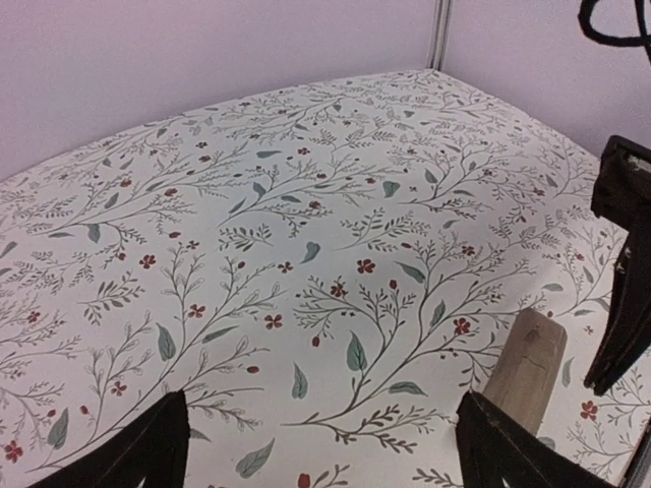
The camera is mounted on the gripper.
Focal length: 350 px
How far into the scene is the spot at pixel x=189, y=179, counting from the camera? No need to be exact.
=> Roughly 385 millimeters
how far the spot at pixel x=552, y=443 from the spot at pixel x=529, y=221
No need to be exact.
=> Roughly 250 millimeters
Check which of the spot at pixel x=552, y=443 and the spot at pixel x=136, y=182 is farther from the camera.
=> The spot at pixel x=136, y=182
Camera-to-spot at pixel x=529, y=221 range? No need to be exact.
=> Roughly 350 millimeters
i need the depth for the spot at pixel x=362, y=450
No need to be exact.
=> Roughly 187 millimeters
